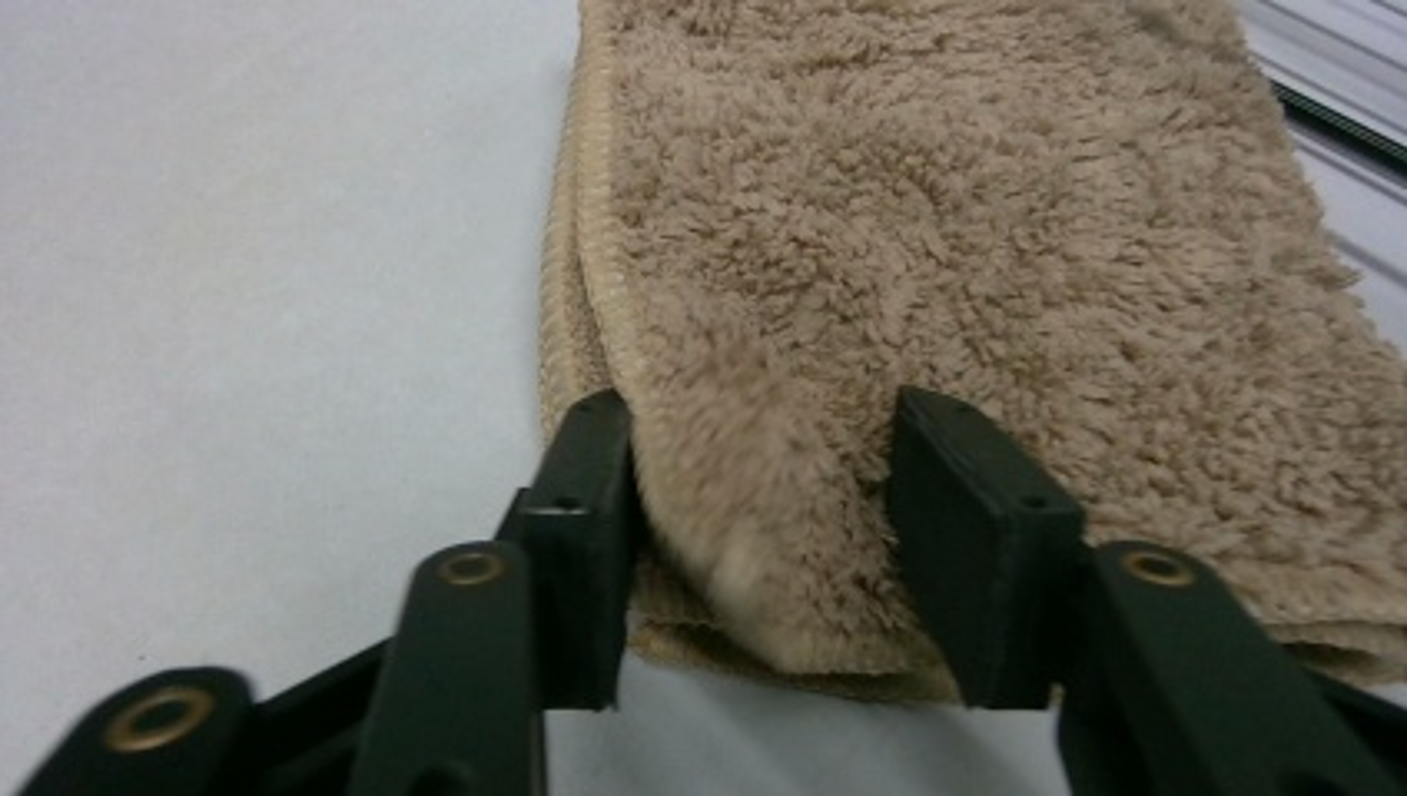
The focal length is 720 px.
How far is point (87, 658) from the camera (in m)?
0.103
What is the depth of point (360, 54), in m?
0.154
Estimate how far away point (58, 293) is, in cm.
12.8
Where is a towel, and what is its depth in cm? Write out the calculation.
Pixel: (993, 233)
Endpoints: (542, 349), (1392, 349)
Size in pixels = 1392 - 542 = 850 px
Physical size ≈ 11.5 cm
Depth = focal length × physical size / size in pixels = 720 × 11.5 / 850 = 9.7 cm
